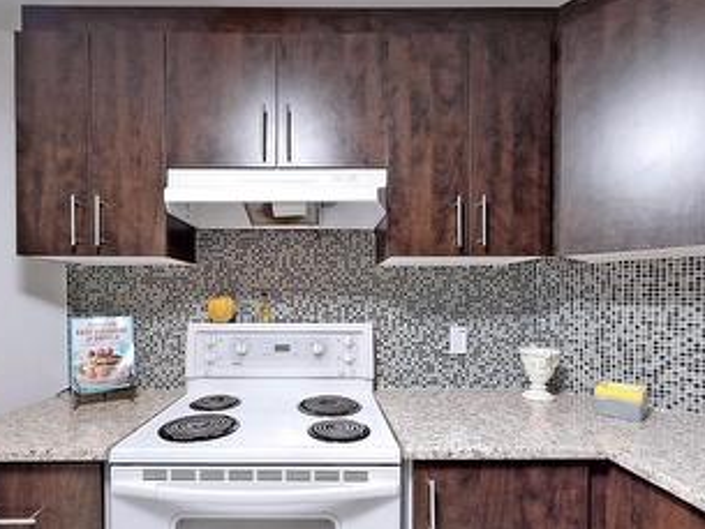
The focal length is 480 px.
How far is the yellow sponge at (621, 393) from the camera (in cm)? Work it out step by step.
Edge pixels: (593, 388), (648, 397)
True span ~ 17.3 cm
Span in the image = sqrt((648 - 593)**2 + (397 - 388)**2) = 56 px
Depth = focal length * true span / span in the image = 480 * 17.3 / 56 = 148.3 cm
